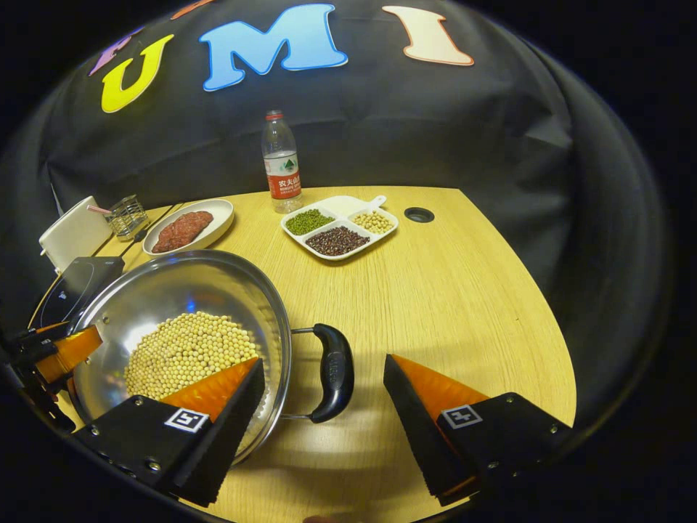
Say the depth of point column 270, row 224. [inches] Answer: Around 15.6 inches
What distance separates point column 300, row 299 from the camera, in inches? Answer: Around 10.1 inches
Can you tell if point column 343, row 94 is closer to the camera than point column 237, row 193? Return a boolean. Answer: True
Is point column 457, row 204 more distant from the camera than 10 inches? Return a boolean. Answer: True
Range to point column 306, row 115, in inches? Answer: Around 15.6 inches
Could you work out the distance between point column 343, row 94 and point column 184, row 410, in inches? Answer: Around 22.0 inches
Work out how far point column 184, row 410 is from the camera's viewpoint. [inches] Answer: Around 2.3 inches
